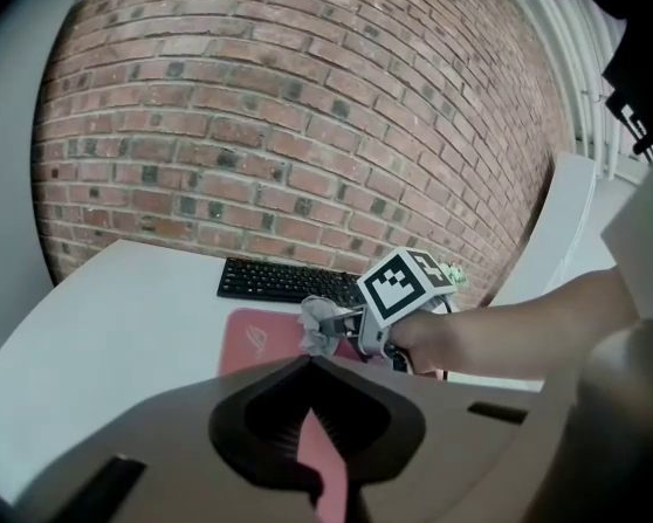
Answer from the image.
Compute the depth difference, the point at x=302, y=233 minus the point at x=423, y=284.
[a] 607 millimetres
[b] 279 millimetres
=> b
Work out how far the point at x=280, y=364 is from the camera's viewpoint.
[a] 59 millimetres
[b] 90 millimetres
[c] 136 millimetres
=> b
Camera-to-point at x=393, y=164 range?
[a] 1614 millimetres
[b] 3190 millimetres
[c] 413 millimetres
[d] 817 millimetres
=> c
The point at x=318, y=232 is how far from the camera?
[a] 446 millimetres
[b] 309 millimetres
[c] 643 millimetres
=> a
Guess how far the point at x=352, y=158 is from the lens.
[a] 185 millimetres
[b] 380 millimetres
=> b
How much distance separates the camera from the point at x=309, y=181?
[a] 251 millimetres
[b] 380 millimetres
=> b
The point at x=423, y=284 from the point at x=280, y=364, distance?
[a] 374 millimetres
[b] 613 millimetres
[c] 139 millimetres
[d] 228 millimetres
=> c
